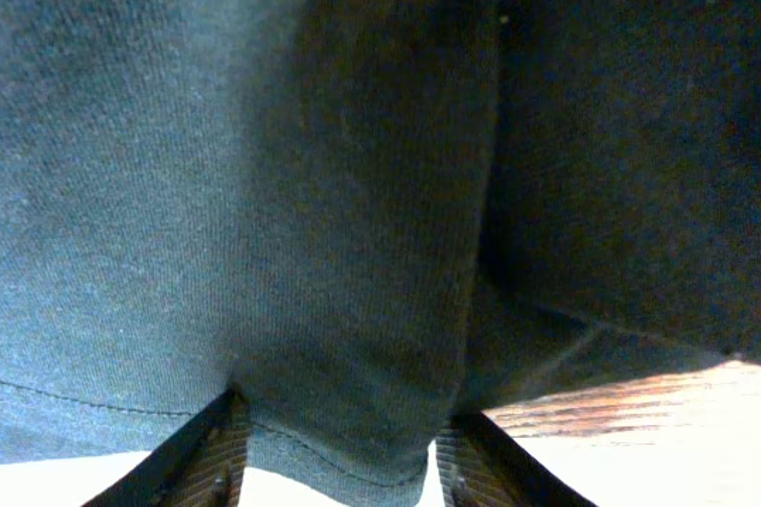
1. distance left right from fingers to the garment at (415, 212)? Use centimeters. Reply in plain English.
I need to move sideways to line up with the garment, and the move is 1.3 centimetres to the right.
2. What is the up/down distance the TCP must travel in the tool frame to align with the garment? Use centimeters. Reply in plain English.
On the wrist cam picture, the garment is away from where the fingers aim, vertically, by 4.5 centimetres up.
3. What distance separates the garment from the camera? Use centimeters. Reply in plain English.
Looking through the camera, the garment is about 7.7 centimetres away.
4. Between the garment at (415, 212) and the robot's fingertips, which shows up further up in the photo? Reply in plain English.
In the photo, the garment at (415, 212) appears further up.
